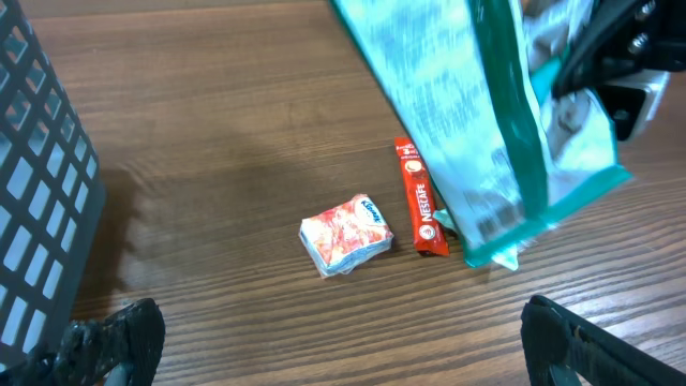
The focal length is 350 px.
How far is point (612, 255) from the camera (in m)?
0.342
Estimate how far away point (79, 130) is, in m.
0.285
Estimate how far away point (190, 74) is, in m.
0.474
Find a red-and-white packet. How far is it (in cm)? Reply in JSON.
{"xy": [430, 239], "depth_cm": 32.2}
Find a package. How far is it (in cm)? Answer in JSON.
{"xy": [346, 235], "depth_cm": 30.3}
